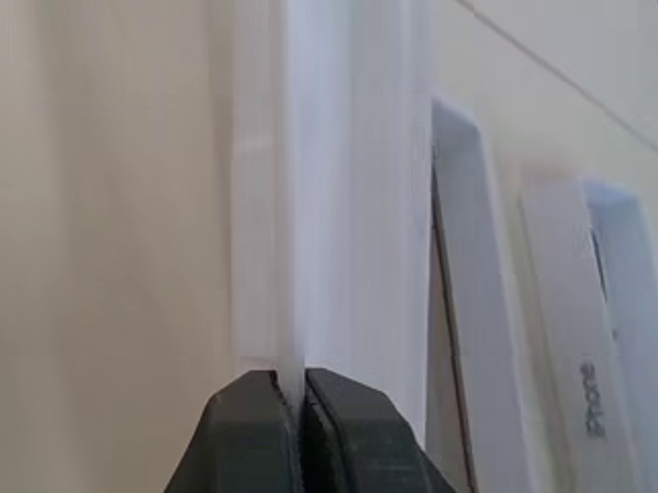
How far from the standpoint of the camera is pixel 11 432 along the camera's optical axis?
125 millimetres

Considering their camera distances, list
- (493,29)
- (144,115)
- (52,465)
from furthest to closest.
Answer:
(493,29) → (144,115) → (52,465)

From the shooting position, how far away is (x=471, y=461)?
0.836ft

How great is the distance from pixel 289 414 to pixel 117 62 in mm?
107

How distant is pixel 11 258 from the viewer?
0.134m

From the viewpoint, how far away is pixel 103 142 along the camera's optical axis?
15.9 centimetres

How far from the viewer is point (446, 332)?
0.263 metres

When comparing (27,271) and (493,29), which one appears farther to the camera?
(493,29)

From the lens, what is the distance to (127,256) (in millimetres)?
158

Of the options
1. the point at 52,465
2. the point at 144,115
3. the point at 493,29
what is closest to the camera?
the point at 52,465

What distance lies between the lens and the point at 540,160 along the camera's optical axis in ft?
1.267

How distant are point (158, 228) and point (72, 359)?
38mm

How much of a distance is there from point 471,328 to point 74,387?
15.3cm

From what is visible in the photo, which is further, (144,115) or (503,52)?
(503,52)

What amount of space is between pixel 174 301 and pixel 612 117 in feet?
1.343

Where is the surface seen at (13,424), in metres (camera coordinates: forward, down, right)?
(0.126, 0.029, -0.052)

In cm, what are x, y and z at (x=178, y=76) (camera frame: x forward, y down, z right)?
(18.3, -3.8, -3.4)

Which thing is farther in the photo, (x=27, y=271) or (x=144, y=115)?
(x=144, y=115)

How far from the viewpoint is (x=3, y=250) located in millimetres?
133

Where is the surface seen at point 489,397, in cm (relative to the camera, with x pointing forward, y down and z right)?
(25.9, 4.8, 5.0)

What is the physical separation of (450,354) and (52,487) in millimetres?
157

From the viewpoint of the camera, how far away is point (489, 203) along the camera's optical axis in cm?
27.4

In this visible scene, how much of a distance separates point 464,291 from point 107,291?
0.467 feet
